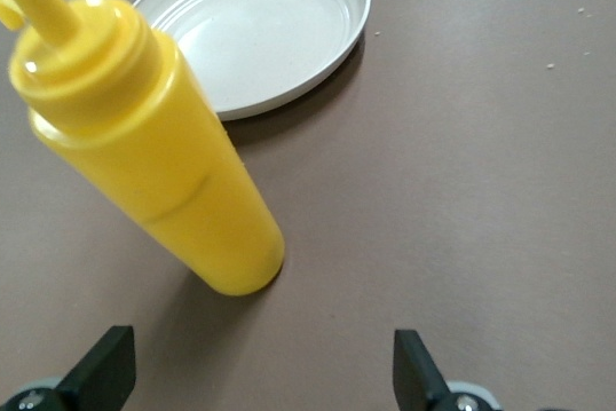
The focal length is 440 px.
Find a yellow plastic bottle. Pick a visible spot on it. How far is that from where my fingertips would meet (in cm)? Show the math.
Where the fingertips would meet: at (267, 338), depth ≈ 16.4 cm
Yellow plastic bottle: at (109, 88), depth ≈ 10.7 cm
Forward = object depth − fingertip depth = 10.7 − 16.4 = -5.7 cm
Right of the fingertips ≈ -3.5 cm
Down from the fingertips ≈ -8.1 cm
Distance = √(forward² + right² + down²) = √((-5.7)² + (-3.5)² + (-8.1)²) = 10.5 cm
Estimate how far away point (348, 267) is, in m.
0.221
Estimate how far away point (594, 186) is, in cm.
21.9
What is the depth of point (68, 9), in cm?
10.8
